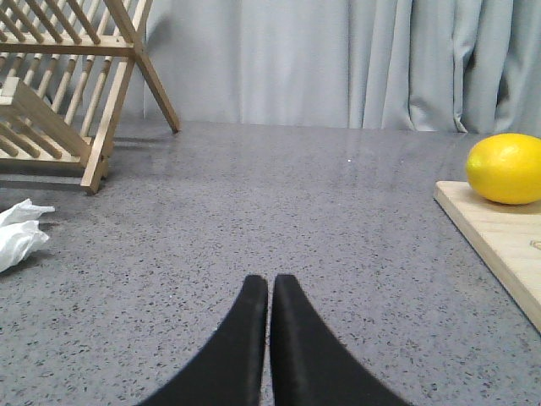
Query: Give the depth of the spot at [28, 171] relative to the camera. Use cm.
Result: Roughly 47.1 centimetres from the viewpoint.
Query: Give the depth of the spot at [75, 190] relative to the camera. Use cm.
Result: Roughly 43.3 centimetres from the viewpoint.
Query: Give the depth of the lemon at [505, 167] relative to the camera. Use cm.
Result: Roughly 35.2 centimetres from the viewpoint.
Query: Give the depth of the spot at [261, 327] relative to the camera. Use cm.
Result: Roughly 8.9 centimetres from the viewpoint.
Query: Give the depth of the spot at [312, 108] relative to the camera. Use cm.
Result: Roughly 74.5 centimetres from the viewpoint.
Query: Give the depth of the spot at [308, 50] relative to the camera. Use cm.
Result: Roughly 71.0 centimetres from the viewpoint.
